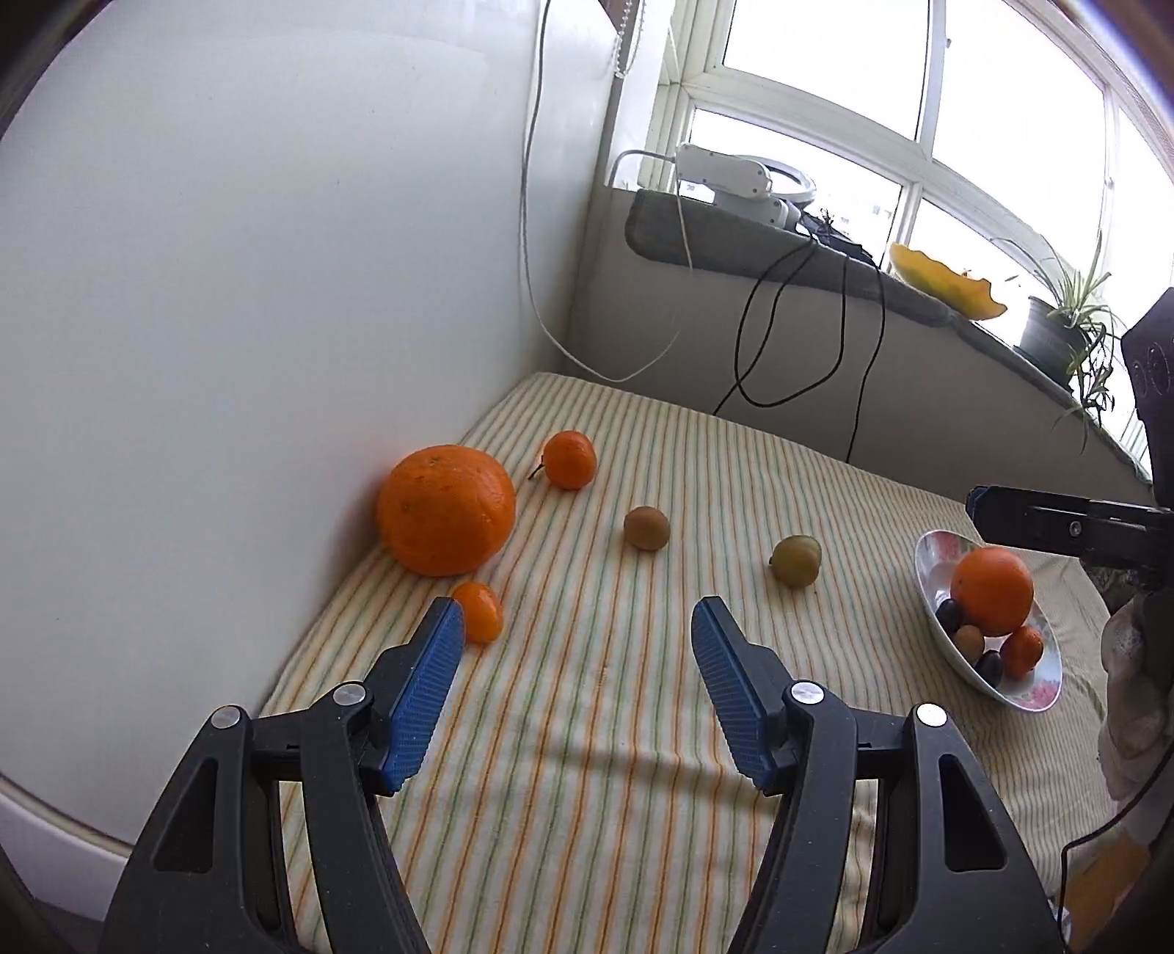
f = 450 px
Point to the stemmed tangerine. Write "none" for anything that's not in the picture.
<569, 459>
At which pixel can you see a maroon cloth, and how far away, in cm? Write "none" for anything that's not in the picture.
none
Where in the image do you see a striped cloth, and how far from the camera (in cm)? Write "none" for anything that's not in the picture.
<588, 771>, 15.0 centimetres
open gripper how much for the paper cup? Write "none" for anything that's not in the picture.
none
